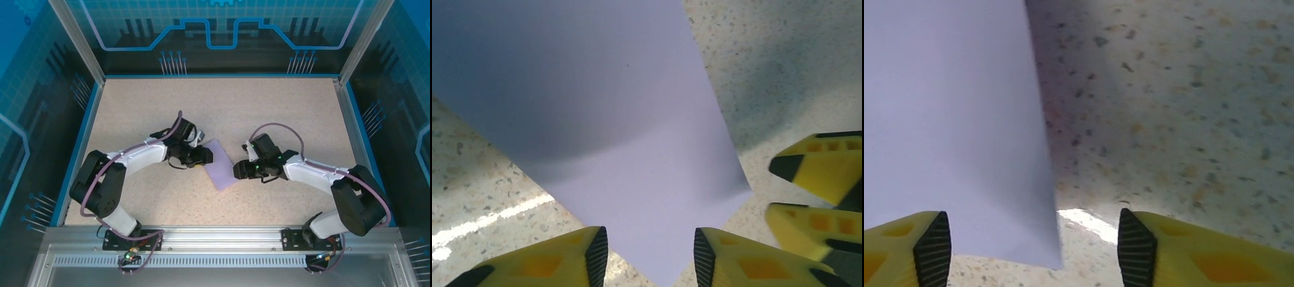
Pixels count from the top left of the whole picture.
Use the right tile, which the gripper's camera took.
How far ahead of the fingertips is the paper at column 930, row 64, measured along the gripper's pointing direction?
Only counting the approach direction, the paper at column 930, row 64 is forward of the fingertip plane by 5.8 cm.

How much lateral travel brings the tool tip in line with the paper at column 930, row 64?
Measured sideways from the fingers, the position of the paper at column 930, row 64 is 3.7 cm to the left.

